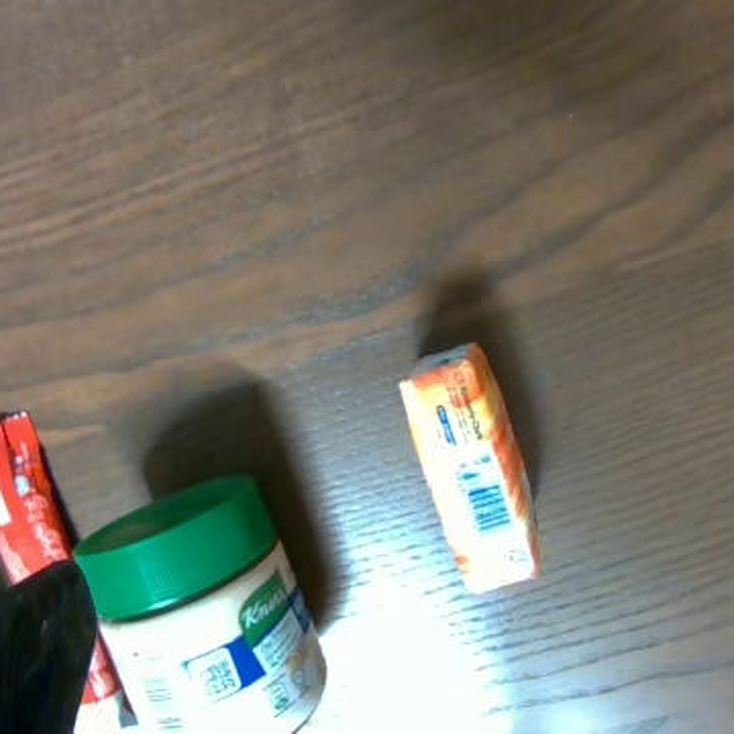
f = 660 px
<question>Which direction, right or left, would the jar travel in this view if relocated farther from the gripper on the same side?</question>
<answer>Left.</answer>
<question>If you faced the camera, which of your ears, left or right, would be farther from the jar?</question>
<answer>Left.</answer>
